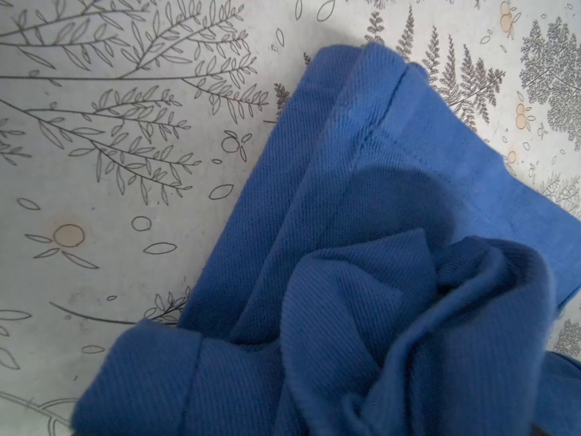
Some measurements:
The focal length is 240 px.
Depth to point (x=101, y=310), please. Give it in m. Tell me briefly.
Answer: I'd say 0.096 m.
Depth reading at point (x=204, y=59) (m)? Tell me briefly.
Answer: About 0.097 m from the camera.
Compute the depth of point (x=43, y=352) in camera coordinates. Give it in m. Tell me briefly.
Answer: Approximately 0.092 m.
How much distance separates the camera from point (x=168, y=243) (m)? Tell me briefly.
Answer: Approximately 0.100 m.
